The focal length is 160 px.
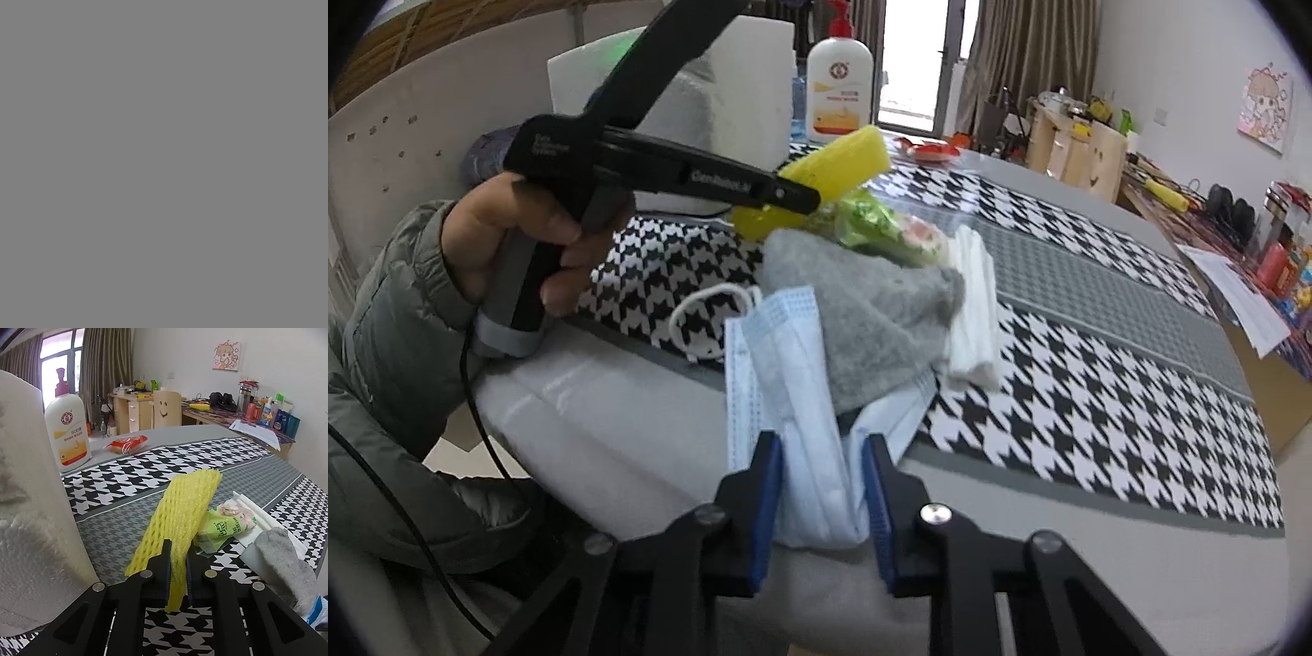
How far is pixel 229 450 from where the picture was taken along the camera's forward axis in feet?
1.137

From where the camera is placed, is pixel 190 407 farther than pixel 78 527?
Yes

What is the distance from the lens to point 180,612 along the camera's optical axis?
0.322 ft

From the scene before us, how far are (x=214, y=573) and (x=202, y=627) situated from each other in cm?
6.9

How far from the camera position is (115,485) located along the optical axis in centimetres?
22.4

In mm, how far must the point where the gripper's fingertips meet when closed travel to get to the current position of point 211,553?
42

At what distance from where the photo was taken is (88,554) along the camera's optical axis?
0.138 metres

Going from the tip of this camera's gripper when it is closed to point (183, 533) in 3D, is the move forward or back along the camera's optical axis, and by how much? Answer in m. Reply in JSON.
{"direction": "back", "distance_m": 0.026}

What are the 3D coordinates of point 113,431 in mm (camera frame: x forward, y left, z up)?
(2280, 823, 975)

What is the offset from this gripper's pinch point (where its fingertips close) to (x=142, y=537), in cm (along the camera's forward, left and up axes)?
(3.1, 3.5, -0.3)

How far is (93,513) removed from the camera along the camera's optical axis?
18.1 centimetres

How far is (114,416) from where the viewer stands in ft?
7.709

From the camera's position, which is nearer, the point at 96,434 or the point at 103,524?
the point at 103,524

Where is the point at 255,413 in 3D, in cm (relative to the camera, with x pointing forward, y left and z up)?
(78.8, -57.6, 53.0)

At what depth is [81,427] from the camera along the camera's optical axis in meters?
0.240

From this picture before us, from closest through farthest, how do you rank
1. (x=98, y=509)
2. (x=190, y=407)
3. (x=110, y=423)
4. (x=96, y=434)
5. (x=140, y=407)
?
1. (x=98, y=509)
2. (x=190, y=407)
3. (x=140, y=407)
4. (x=110, y=423)
5. (x=96, y=434)

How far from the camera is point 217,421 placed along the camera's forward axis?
598 millimetres

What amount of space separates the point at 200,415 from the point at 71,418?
23.95 inches

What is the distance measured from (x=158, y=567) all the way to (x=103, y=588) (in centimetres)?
3.4

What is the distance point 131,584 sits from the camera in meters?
0.065

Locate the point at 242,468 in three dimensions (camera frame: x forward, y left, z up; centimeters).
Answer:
(28.3, -15.8, 5.1)

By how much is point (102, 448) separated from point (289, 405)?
1062 mm

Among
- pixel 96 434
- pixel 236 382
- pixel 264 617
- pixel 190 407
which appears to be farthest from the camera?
pixel 96 434

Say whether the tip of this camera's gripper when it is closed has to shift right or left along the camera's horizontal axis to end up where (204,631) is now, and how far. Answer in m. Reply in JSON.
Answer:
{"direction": "right", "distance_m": 0.019}

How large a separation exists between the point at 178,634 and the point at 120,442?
32.2 centimetres

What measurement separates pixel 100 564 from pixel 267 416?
1.064 m

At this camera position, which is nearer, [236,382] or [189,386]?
[236,382]
